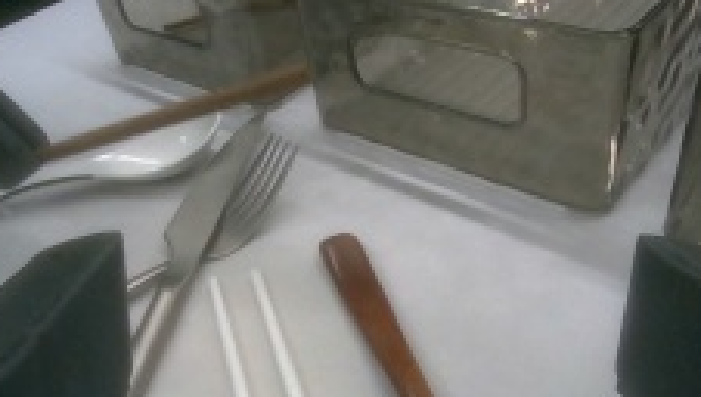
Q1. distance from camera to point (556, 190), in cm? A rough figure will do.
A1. 27 cm

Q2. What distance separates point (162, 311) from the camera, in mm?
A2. 248 mm

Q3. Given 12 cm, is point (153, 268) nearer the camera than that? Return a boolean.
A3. false

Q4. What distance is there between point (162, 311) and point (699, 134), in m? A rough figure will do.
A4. 0.19 m

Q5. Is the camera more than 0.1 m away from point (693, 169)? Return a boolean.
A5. true

